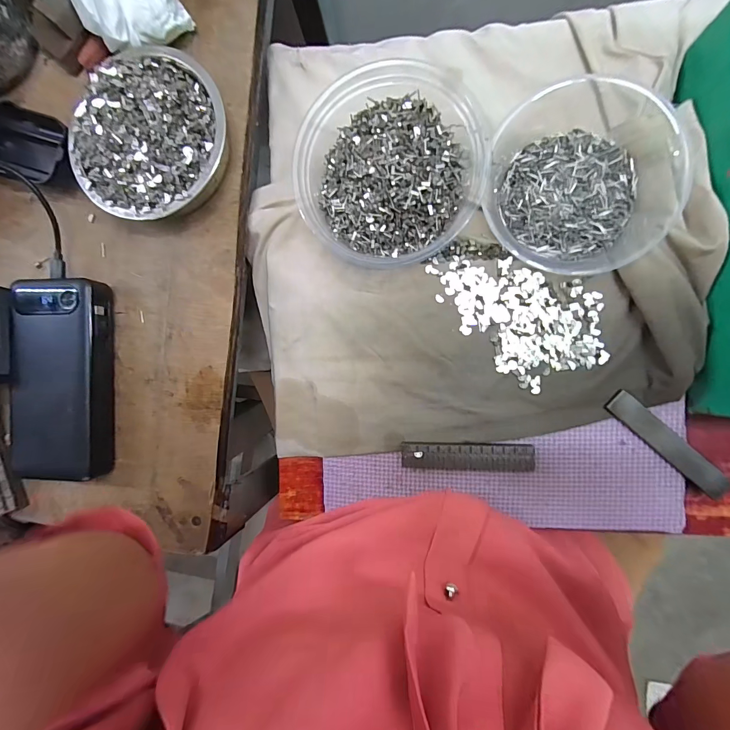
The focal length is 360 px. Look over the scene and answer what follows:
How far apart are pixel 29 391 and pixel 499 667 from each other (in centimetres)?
36.1

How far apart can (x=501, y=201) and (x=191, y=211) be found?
0.770ft

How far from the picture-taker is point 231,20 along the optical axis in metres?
0.28

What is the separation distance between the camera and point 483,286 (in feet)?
0.91

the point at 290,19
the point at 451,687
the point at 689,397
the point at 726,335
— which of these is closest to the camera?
the point at 451,687

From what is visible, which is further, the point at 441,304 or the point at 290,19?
the point at 290,19

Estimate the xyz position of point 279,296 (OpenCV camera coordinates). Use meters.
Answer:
(-0.074, -0.059, 0.311)

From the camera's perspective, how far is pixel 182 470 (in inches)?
11.28

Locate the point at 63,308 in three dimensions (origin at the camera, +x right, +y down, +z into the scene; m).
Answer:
(-0.226, -0.042, 0.270)

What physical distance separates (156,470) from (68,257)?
189 millimetres

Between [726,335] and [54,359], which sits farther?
[54,359]

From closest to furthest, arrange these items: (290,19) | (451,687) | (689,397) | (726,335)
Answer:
(451,687) < (726,335) < (689,397) < (290,19)

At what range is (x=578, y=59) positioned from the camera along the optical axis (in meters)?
0.28

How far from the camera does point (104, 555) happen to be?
159 millimetres

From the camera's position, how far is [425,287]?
28.6cm

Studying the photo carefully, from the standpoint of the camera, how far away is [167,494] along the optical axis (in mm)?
289

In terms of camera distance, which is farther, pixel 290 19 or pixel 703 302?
pixel 290 19

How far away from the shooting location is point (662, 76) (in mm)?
255

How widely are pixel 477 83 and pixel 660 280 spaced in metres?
0.20

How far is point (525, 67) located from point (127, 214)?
0.33 m

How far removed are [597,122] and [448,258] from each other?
0.488ft

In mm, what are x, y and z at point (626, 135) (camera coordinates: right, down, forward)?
(183, -161, 253)

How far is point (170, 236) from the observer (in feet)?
0.95
